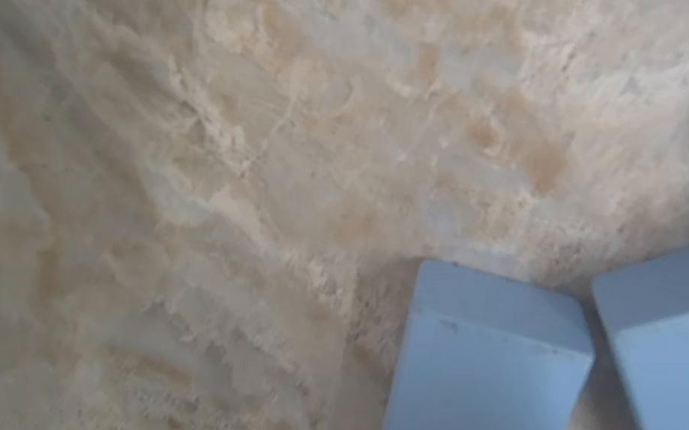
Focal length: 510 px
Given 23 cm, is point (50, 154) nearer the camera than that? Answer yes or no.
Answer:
Yes
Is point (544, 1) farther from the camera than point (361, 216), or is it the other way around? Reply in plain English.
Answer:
Point (361, 216), it's more distant.
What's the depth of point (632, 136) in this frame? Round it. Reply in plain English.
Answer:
7 cm, roughly.
